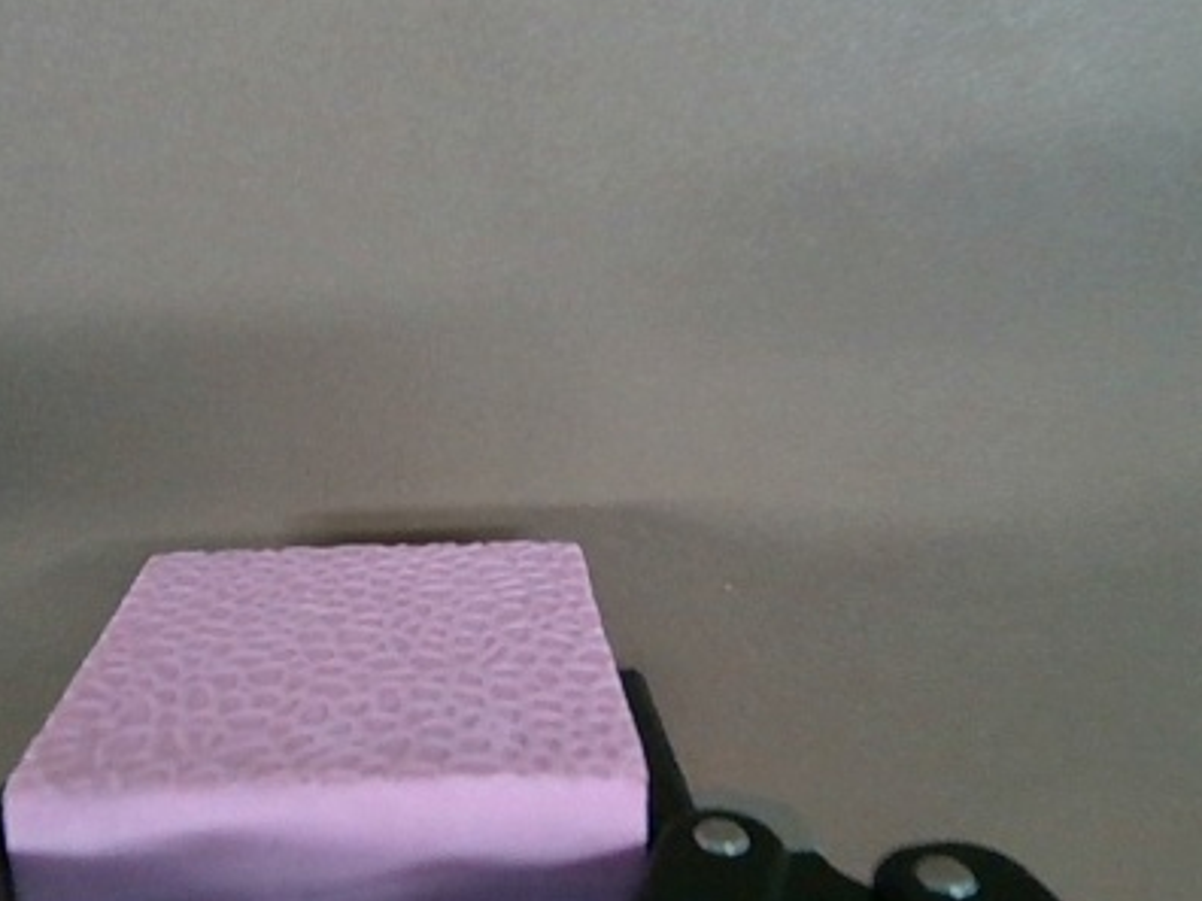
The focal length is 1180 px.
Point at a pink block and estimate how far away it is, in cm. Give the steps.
Pixel: (332, 778)
Edges: (10, 778), (645, 778)
Apparent size = 645 - 10 = 635 px
Real size ≈ 5.9 cm
Depth = focal length * real size / apparent size = 1180 * 5.9 / 635 = 11.0 cm
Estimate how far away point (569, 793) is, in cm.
10.7
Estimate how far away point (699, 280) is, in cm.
18.2
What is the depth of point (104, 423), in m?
0.19
